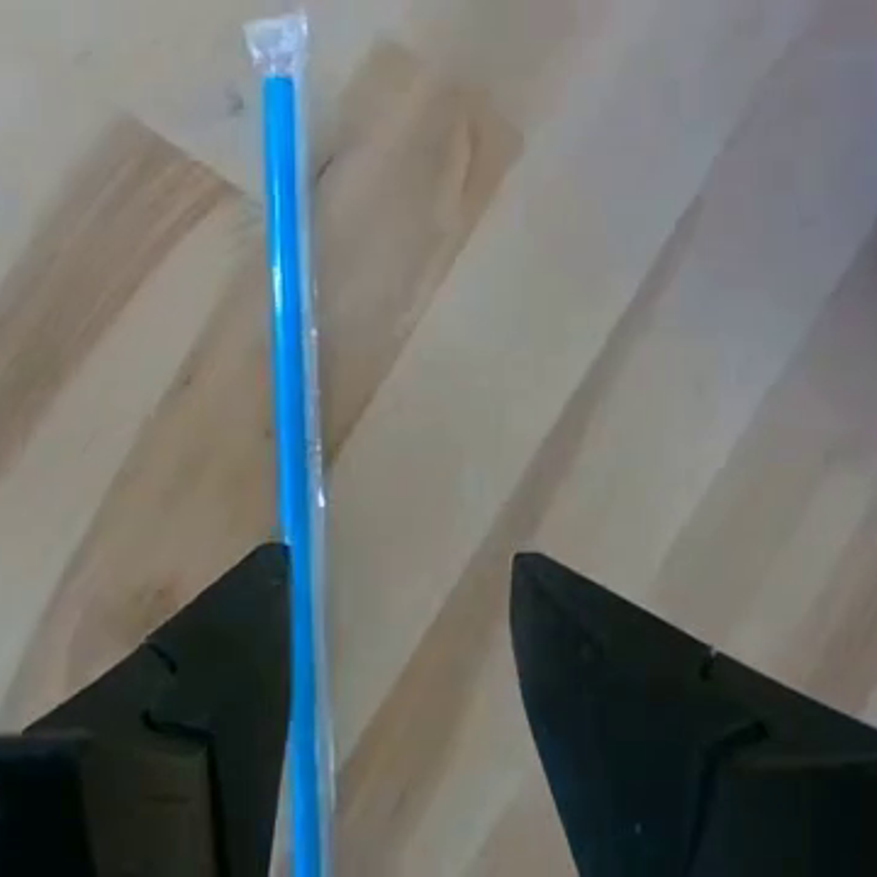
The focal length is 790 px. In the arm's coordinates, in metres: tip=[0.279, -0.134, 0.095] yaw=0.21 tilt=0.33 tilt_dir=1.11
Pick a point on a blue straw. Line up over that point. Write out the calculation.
Blue straw: at (281, 320)
Spot straight below the gripper: (311, 492)
Offset right in the image ≈ -0.008 m
Offset up in the image ≈ 0.041 m
Image right, in the arm's axes = (cos(yaw), sin(yaw)) = (cos(0.21), sin(0.21)) = (0.978, 0.208)
Image up, in the arm's axes = (-sin(yaw), cos(yaw)) = (-0.208, 0.978)
Move = offset right * image right + offset up * image up = -0.008 * (0.978, 0.208) + 0.041 * (-0.208, 0.978) = (-0.016, 0.038) m
Goal = tip + move = (0.279, -0.134) + (-0.016, 0.038) = (0.263, -0.096) m
Distance to move = sqrt((-0.016)^2 + 0.038^2) = 0.041 m
Lined up before moving (within 0.02 m)? 0.041 >= 0.02, so no
